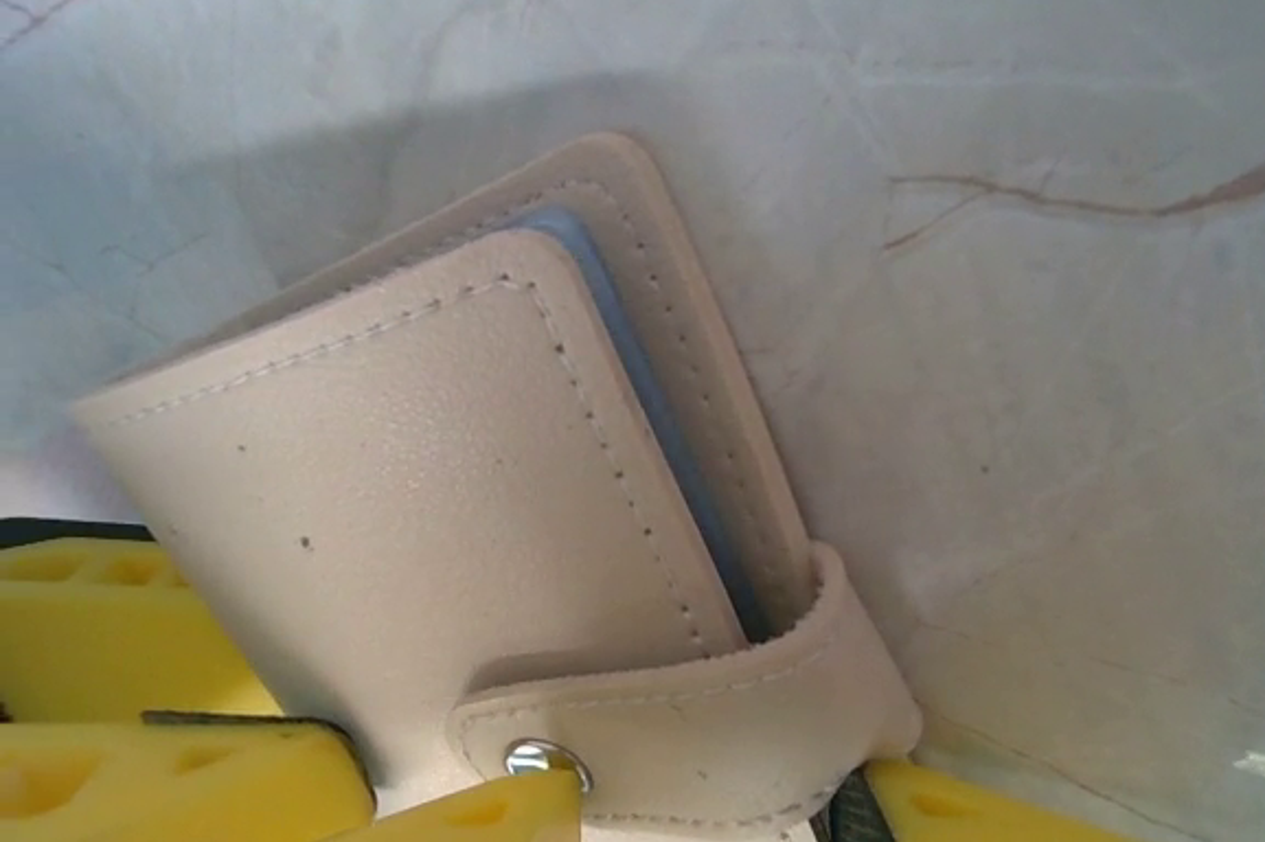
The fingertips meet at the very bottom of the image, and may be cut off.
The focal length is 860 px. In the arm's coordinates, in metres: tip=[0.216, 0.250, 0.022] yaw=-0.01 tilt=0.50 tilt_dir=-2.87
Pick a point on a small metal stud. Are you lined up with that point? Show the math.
Small metal stud: at (529, 757)
Going straight down, the gripper lands at: (705, 806)
Offset right in the image ≈ -0.018 m
Offset up in the image ≈ 0.005 m
Image right, in the arm's axes = (cos(yaw), sin(yaw)) = (cos(-0.01), sin(-0.01)) = (1.000, -0.010)
Image up, in the arm's axes = (-sin(yaw), cos(yaw)) = (0.010, 1.000)
Move = offset right × image right + offset up × image up = -0.018 × (1.000, -0.010) + 0.005 × (0.010, 1.000) = (-0.018, 0.005) m
Goal = tip + move = (0.216, 0.250) + (-0.018, 0.005) = (0.198, 0.255) m
Distance to move = √((-0.018)² + 0.005²) = 0.019 m
Lined up (within 0.02 m)? 0.019 < 0.02, so yes
